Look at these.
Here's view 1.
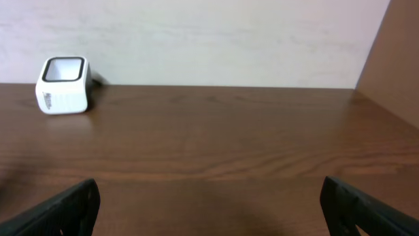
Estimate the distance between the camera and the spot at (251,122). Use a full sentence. Seen from the camera, the spot at (251,122) lies at a depth of 47.1 centimeters.
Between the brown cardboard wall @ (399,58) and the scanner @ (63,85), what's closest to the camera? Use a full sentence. Depth-wise, of the brown cardboard wall @ (399,58) and the scanner @ (63,85), the nearer is the scanner.
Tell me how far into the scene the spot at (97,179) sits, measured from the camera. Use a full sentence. In camera coordinates, the spot at (97,179) has a depth of 30.8 centimeters.
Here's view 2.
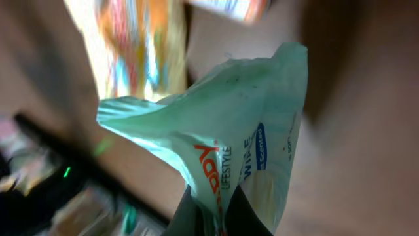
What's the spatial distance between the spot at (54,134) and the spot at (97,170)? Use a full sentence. The Euclidean distance from the spot at (54,134) to the spot at (97,170) measures 12.0 centimeters.
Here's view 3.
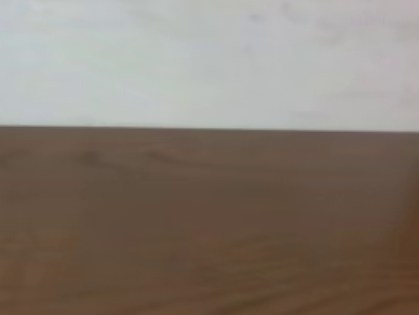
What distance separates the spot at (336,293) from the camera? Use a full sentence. The range from the camera to the spot at (336,293) is 40.6 centimeters.
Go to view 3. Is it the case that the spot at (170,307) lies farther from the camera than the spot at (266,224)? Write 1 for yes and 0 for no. 0
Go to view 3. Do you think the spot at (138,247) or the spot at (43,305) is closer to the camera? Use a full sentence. In the depth comparison of the spot at (138,247) and the spot at (43,305), the closer one is the spot at (43,305).
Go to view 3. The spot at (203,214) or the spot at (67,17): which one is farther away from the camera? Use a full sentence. Comparing how far the spot at (203,214) and the spot at (67,17) are from the camera, the farther is the spot at (67,17).
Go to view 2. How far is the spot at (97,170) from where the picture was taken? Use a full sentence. The distance between the lens and the spot at (97,170) is 39.4 centimeters.
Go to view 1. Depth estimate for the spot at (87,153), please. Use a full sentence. The z-distance from the camera to the spot at (87,153) is 35.3 centimeters.
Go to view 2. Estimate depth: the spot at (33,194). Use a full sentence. From the lens, the spot at (33,194) is about 32.9 centimeters away.
